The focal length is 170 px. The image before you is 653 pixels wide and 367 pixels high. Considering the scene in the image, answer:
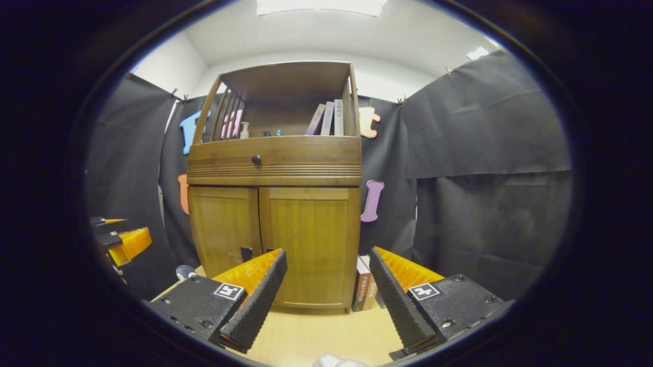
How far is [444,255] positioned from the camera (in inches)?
25.25

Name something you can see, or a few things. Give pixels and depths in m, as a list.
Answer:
- dark handle [246, 253]: 0.373 m

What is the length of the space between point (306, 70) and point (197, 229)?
2.620 ft

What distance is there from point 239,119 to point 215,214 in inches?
24.66

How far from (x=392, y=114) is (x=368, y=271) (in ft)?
3.865

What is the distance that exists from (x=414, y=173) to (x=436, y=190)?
235mm

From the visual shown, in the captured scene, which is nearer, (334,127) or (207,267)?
(207,267)

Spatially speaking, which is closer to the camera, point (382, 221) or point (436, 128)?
point (436, 128)

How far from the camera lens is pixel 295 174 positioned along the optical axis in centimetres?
41.0

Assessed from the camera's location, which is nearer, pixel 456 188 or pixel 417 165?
pixel 456 188

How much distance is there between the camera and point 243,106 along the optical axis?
73.3 cm

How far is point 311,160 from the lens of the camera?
1.356 ft

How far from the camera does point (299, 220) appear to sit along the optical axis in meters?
0.413

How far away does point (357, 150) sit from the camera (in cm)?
42.1

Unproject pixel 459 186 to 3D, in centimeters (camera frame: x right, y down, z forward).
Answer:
(63.8, -0.3, 59.6)

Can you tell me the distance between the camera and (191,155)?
374 millimetres

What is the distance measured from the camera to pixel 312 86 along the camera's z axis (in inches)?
25.26

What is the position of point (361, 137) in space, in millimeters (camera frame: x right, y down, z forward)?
(225, -367, 1002)
